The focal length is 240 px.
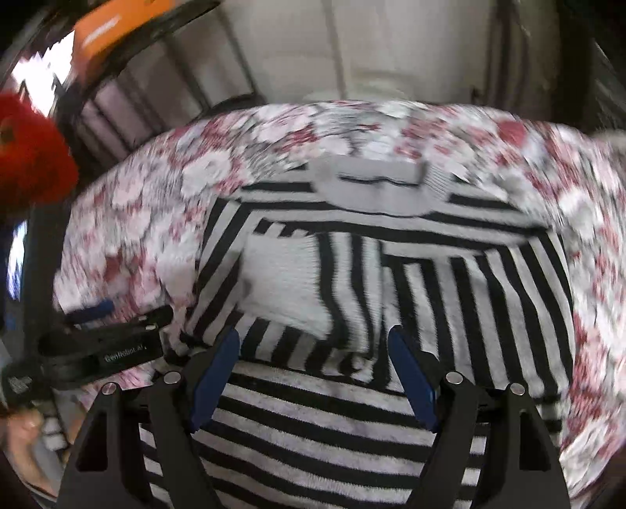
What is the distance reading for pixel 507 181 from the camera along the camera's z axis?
0.689 ft

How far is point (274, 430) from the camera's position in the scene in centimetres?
16.9

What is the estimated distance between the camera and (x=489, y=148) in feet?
0.712

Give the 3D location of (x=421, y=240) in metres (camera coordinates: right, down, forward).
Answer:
(0.102, -0.025, 0.214)

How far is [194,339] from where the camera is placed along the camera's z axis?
0.713 feet

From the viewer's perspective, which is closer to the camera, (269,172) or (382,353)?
(382,353)

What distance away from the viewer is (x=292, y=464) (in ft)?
0.481

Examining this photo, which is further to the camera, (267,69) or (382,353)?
(267,69)

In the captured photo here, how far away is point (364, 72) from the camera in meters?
0.539

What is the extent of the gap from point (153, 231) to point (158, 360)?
19.9 centimetres

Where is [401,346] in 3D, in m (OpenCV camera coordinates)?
(0.039, 0.035, 0.099)

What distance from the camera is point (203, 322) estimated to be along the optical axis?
22.3cm

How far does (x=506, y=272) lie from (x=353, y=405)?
177 millimetres

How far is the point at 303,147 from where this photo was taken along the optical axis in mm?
297

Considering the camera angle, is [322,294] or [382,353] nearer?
[382,353]

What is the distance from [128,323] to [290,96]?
2.749 feet

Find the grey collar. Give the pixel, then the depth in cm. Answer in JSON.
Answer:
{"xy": [372, 188], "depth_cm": 25.0}

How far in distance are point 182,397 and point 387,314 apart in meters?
0.163
